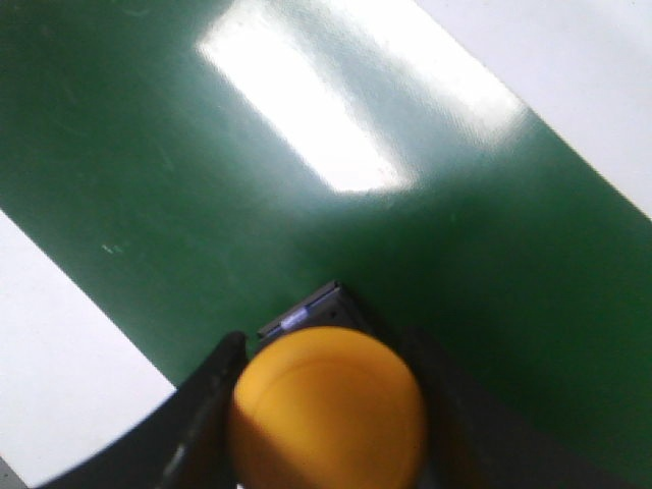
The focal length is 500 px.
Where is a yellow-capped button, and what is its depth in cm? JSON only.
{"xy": [326, 418], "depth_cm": 8.5}
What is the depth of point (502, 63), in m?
0.226
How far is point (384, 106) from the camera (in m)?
0.165
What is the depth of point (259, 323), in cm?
17.3
